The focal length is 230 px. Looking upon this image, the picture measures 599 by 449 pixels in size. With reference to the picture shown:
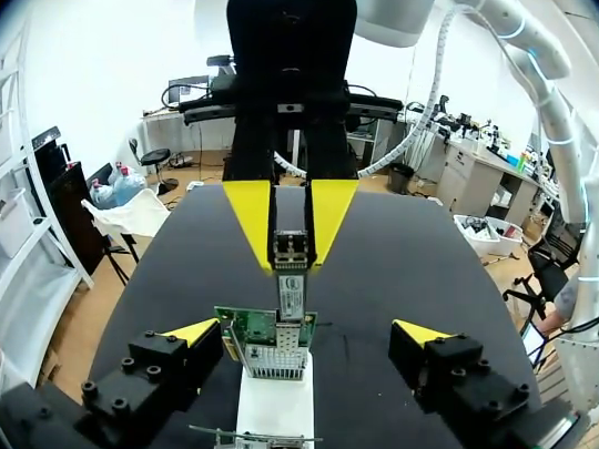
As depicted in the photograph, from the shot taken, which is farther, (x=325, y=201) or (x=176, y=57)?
(x=176, y=57)

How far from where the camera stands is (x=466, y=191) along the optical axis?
1.497 meters

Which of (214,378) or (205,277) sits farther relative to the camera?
(205,277)

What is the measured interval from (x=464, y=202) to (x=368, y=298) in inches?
69.79

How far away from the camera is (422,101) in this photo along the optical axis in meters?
2.330

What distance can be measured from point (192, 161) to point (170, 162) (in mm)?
298

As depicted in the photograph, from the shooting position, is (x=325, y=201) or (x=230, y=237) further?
(x=230, y=237)

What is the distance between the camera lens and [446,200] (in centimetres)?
173.3

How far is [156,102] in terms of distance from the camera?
2.236 metres

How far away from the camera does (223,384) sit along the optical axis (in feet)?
0.692

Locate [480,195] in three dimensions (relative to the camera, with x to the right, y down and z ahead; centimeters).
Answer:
(150.4, -26.6, 150.6)

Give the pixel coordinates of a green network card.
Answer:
(265, 339)

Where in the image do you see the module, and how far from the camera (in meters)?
[291, 269], 0.118 meters

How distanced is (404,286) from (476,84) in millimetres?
3288

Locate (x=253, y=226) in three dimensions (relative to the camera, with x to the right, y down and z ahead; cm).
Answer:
(-2.5, 0.1, 12.4)

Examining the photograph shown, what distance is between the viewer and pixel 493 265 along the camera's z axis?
1454 millimetres

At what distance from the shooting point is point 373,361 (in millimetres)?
244

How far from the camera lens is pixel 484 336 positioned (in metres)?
0.254

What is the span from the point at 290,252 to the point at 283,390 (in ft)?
0.617
